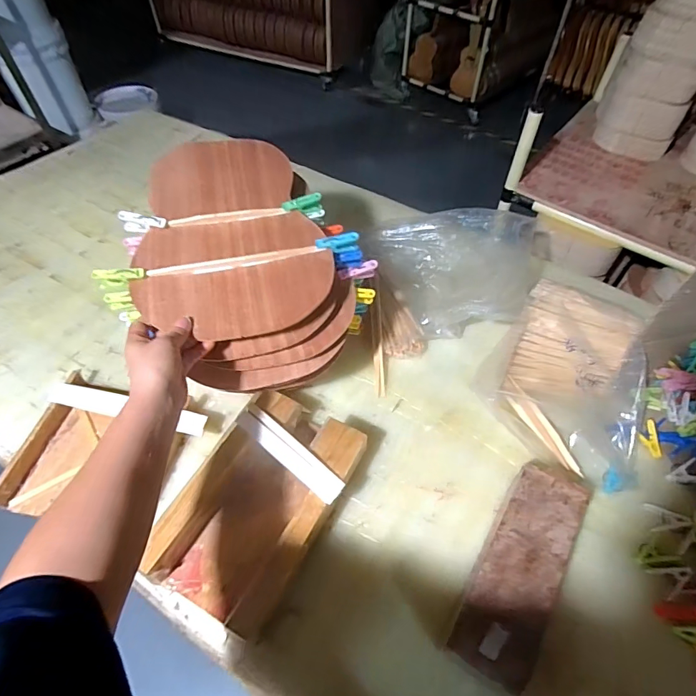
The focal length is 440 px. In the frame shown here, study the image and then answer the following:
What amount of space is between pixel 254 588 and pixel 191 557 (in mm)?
110

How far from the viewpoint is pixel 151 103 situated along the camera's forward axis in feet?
7.059

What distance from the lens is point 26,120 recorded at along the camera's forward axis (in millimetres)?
1742

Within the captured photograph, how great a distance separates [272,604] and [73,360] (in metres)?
0.522

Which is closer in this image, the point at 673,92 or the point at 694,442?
the point at 694,442

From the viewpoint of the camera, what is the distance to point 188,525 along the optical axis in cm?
53.9

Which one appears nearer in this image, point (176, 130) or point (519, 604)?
point (519, 604)

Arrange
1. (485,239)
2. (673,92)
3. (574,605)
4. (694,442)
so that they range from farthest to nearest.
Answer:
(673,92), (485,239), (694,442), (574,605)

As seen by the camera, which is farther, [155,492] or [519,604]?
[519,604]

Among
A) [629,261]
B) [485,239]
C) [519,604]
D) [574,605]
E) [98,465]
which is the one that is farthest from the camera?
[629,261]

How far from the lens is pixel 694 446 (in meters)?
0.642

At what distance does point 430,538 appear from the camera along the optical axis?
0.571 meters

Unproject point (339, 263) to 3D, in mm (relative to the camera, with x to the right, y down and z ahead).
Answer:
(-11, -116, 604)

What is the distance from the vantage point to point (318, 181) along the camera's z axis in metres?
1.088

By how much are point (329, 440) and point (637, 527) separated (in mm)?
425

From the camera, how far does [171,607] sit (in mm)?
525

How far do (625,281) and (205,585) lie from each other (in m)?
1.250

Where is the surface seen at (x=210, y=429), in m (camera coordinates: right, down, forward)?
(-0.208, 0.124, 0.663)

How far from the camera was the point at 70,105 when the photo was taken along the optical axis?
188.5 centimetres

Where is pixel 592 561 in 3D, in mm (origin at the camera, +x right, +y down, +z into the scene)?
(312, 273, 548)

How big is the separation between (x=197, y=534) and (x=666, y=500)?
0.634m

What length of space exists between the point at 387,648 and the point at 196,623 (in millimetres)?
227

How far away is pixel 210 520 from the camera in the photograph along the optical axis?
1.863 feet
